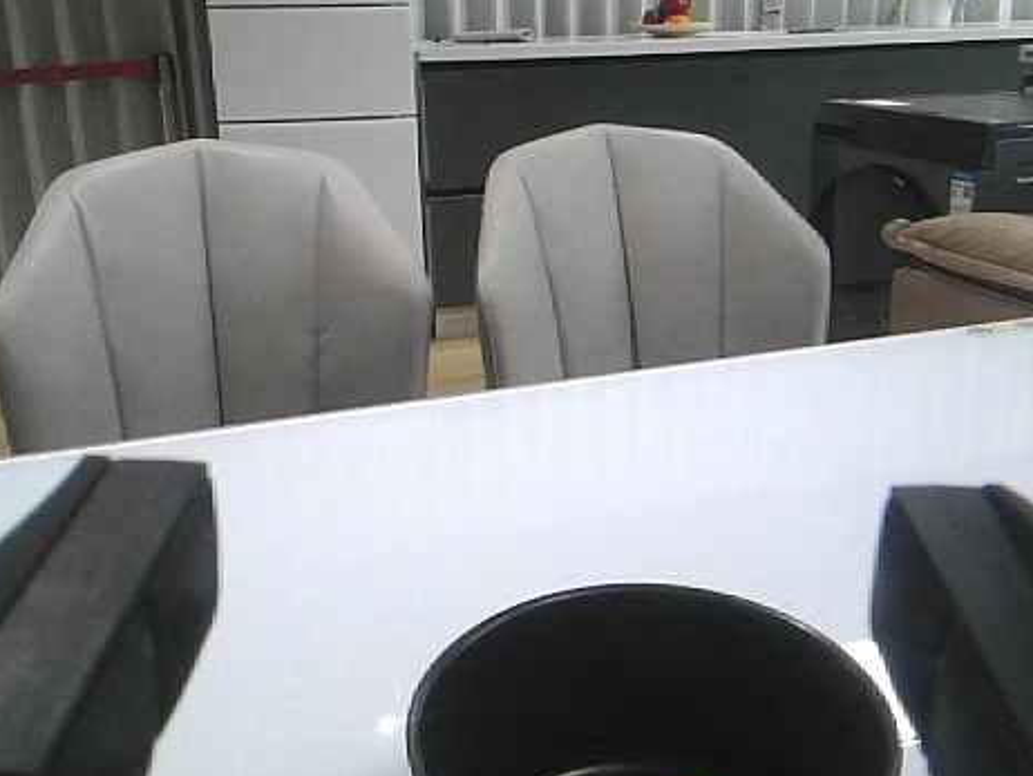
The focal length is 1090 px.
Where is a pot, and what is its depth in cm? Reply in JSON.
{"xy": [564, 718], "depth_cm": 46.1}
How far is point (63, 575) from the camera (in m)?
0.09
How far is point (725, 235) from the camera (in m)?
1.46
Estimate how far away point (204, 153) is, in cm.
135.1
